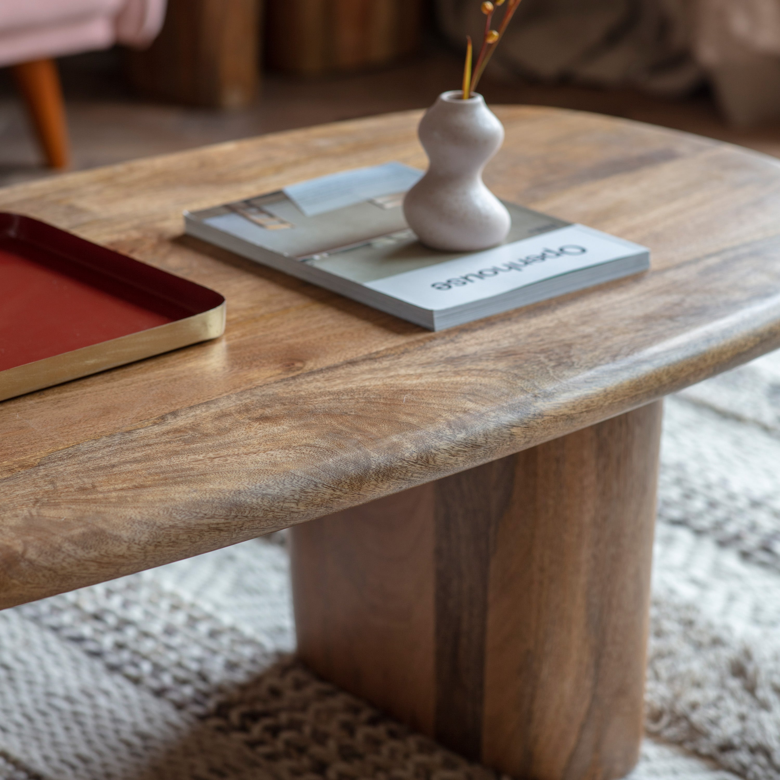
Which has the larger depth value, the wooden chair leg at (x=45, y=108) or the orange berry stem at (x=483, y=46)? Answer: wooden chair leg
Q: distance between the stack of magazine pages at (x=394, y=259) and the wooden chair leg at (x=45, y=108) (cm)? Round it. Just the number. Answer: 169
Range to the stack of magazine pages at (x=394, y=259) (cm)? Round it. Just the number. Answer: 117
